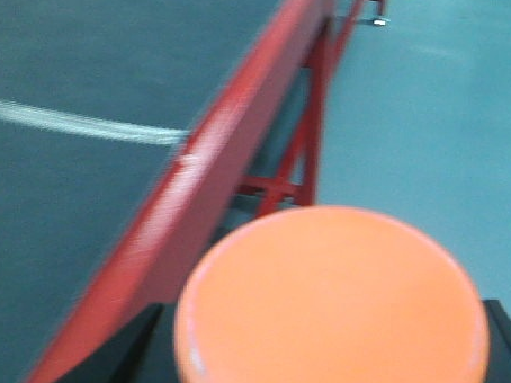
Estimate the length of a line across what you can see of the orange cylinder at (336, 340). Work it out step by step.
True span ≈ 4.7 cm
Edge pixels: (176, 340), (486, 340)
Apparent span = 486 − 176 = 310 px
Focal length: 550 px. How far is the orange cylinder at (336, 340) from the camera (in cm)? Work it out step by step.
Distance = focal length × true span / apparent span = 550 × 4.7 / 310 = 8.3 cm
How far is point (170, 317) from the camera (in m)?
0.111
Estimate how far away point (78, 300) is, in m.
0.416
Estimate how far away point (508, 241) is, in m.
1.960
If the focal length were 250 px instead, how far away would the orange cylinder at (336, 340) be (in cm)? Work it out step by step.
Distance = focal length × true span / apparent span = 250 × 4.7 / 310 = 3.8 cm
